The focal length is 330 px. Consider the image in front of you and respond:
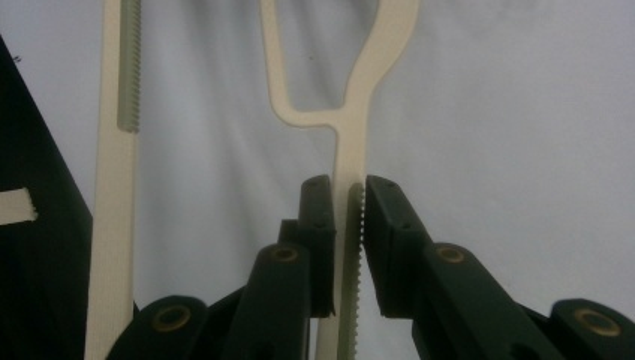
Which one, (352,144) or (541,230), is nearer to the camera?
(352,144)

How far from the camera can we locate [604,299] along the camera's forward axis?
0.177 m

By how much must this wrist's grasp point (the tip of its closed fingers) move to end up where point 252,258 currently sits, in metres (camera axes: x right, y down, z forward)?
(-0.041, 0.033, 0.051)

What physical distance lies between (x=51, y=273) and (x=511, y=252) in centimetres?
23.4

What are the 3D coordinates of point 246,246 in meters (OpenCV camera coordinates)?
(-0.035, 0.034, 0.164)

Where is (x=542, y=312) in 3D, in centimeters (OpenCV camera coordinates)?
(12.1, 7.1, 17.3)

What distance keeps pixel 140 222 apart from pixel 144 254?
0.016m

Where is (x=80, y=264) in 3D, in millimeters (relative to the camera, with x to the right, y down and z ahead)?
(-116, 41, 158)

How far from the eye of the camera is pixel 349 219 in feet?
0.310

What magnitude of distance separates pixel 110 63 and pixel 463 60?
0.165m

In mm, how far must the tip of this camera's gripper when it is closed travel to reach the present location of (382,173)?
64

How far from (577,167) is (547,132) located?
2.6 centimetres

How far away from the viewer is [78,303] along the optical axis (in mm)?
159

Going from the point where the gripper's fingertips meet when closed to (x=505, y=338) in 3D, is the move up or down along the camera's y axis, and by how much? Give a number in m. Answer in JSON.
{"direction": "down", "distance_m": 0.017}

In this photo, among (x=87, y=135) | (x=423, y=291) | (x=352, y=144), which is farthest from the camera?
(x=87, y=135)

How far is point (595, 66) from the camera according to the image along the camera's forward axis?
18.2 centimetres

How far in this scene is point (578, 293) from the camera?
17.6 centimetres

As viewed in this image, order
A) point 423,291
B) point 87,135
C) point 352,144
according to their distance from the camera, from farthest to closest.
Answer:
point 87,135, point 352,144, point 423,291

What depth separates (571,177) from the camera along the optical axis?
178 mm

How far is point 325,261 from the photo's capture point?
0.075m

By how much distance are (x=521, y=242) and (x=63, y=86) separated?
249 millimetres

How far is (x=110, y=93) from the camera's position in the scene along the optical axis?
91 millimetres

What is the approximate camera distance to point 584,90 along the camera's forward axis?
18.1 centimetres

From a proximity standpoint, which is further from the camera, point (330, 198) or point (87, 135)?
point (87, 135)

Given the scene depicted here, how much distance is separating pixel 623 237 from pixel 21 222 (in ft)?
1.028

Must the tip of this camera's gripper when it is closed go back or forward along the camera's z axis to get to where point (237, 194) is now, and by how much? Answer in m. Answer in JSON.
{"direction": "forward", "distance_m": 0.052}

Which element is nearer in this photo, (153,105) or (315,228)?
(315,228)
